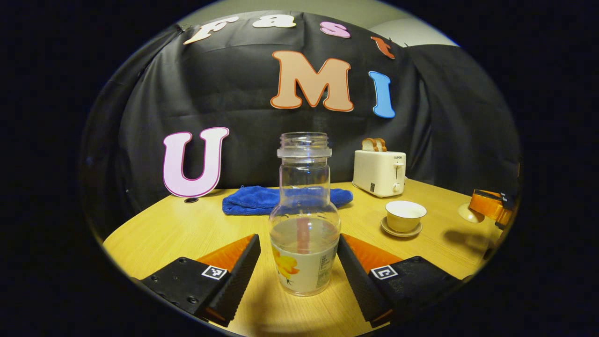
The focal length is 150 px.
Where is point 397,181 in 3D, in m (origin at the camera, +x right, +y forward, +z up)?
(0.311, 0.399, -0.035)

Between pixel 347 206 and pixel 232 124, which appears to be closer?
pixel 347 206

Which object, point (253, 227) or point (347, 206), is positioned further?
point (347, 206)

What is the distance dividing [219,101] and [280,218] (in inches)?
22.41

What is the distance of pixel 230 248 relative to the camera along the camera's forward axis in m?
0.103

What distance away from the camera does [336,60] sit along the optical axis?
48.6cm

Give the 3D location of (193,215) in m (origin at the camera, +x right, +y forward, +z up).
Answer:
(-0.263, 0.298, -0.126)

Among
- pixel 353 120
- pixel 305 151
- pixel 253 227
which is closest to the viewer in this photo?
pixel 305 151

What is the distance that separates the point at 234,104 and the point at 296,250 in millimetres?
568

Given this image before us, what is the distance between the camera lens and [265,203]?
35.2 centimetres

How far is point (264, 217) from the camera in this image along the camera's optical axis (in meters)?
0.324

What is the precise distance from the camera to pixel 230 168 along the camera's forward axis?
53.4 cm

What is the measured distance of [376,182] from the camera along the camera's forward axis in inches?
16.71

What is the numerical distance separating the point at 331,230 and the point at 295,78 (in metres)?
0.590

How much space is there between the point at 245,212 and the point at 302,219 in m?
0.280

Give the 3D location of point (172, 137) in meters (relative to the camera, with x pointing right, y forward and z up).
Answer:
(-0.487, 0.415, 0.149)

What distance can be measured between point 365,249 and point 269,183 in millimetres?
519

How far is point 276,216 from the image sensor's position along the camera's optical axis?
10.4cm

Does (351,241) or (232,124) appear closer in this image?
(351,241)

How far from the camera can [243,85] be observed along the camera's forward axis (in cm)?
45.6

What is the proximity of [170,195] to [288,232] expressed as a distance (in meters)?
0.594

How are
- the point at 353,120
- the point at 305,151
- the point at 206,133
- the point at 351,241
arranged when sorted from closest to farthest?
the point at 305,151
the point at 351,241
the point at 206,133
the point at 353,120

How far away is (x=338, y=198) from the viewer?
1.170 feet
